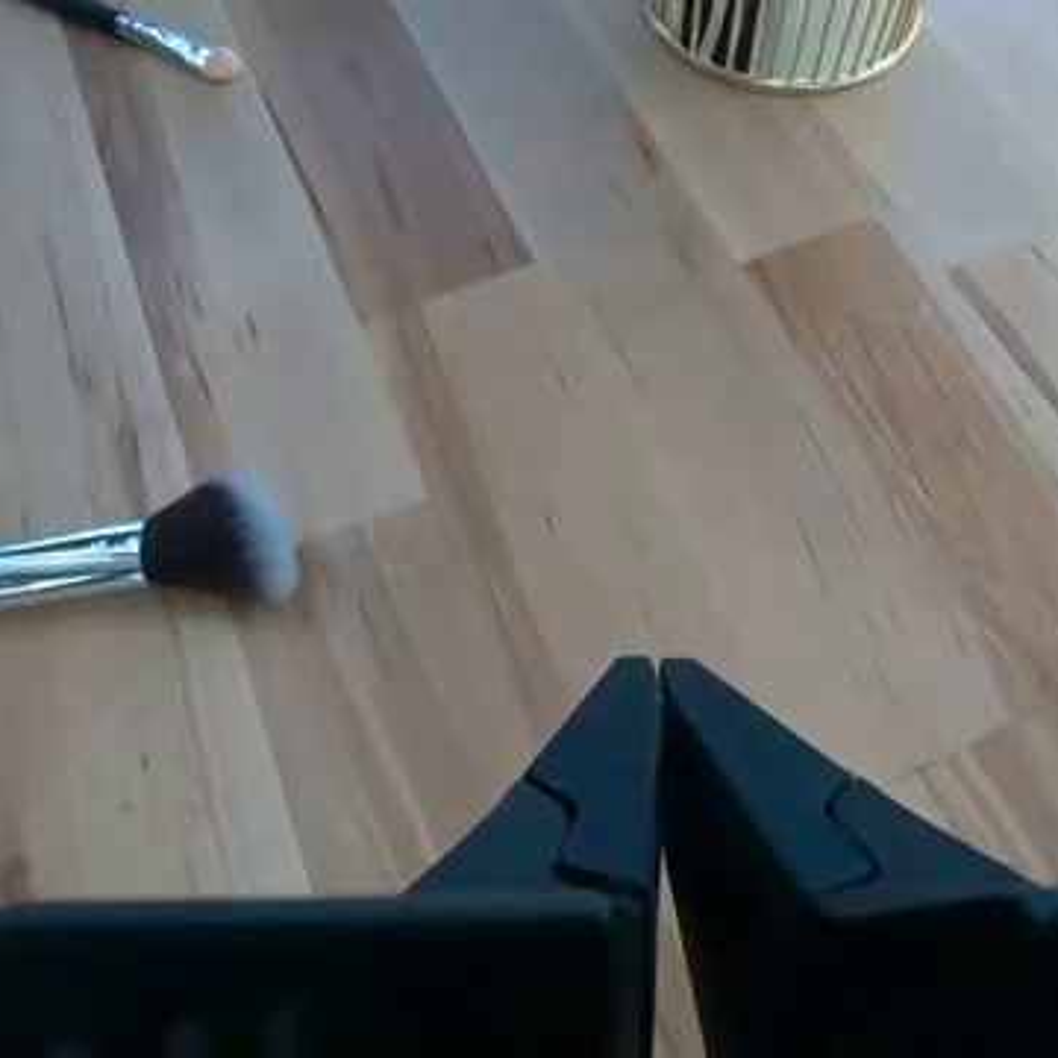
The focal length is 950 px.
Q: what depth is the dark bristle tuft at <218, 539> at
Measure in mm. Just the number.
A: 176
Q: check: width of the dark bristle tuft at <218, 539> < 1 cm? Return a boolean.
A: false
